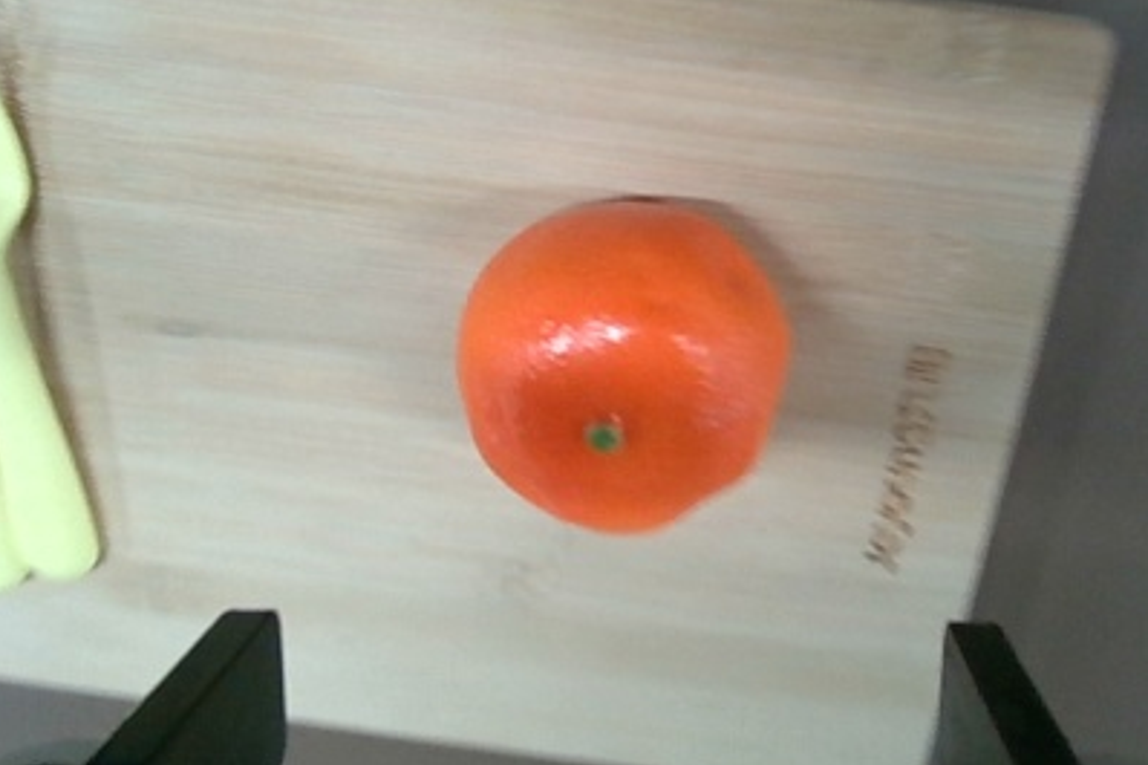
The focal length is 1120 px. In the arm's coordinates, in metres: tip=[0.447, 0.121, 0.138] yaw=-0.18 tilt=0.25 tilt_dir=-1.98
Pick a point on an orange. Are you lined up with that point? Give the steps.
Orange: pixel (627, 333)
Going straight down, the gripper lands at: (654, 435)
Error right in the picture ≈ -0.006 m
Error up in the picture ≈ 0.022 m
Picture right, in the arm's axes = (cos(yaw), sin(yaw)) = (cos(-0.18), sin(-0.18)) = (0.984, -0.179)
Picture up, in the arm's axes = (-sin(yaw), cos(yaw)) = (0.179, 0.984)
Move = error right × picture right + error up × picture up = -0.006 × (0.984, -0.179) + 0.022 × (0.179, 0.984) = (-0.002, 0.023) m
Goal = tip + move = (0.447, 0.121) + (-0.002, 0.023) = (0.445, 0.144) m
Length of the move = √((-0.002)² + 0.023²) = 0.023 m
Lined up (within 0.02 m)? 0.023 ≥ 0.02, so no
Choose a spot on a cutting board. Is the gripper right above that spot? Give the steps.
Cutting board: pixel (292, 128)
Going straight down, the gripper lands at: (654, 435)
Error right in the picture ≈ -0.091 m
Error up in the picture ≈ 0.056 m
Picture right, in the arm's axes = (cos(yaw), sin(yaw)) = (cos(-0.18), sin(-0.18)) = (0.984, -0.179)
Picture up, in the arm's axes = (-sin(yaw), cos(yaw)) = (0.179, 0.984)
Move = error right × picture right + error up × picture up = -0.091 × (0.984, -0.179) + 0.056 × (0.179, 0.984) = (-0.080, 0.071) m
Goal = tip + move = (0.447, 0.121) + (-0.080, 0.071) = (0.367, 0.192) m
Length of the move = √((-0.080)² + 0.071²) = 0.107 m
Lined up (within 0.02 m)? 0.107 ≥ 0.02, so no
